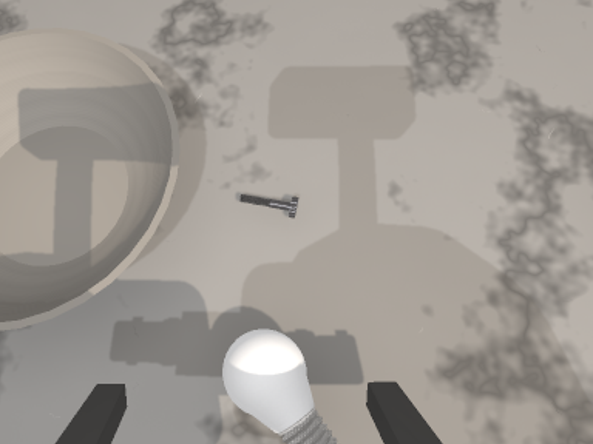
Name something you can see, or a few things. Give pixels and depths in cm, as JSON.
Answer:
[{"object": "bulb", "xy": [280, 396], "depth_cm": 13.9}, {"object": "bolt", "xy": [272, 204], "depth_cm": 18.5}]

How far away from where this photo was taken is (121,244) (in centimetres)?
16.8

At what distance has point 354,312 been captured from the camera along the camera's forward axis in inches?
7.00

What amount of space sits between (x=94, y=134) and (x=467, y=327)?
0.625 ft

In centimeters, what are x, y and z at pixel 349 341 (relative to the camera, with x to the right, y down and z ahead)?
(2.1, 5.0, 17.4)

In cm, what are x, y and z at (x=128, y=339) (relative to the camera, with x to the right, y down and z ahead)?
(-7.2, 5.1, 16.7)

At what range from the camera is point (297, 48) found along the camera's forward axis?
0.22 meters

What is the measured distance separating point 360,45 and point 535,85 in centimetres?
8.5

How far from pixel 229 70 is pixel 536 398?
7.85 inches

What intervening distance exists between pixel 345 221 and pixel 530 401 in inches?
3.87

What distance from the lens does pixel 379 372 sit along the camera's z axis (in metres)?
0.17

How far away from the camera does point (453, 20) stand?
0.23 m

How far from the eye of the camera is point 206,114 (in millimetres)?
206

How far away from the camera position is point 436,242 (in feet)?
0.62

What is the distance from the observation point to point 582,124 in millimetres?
214
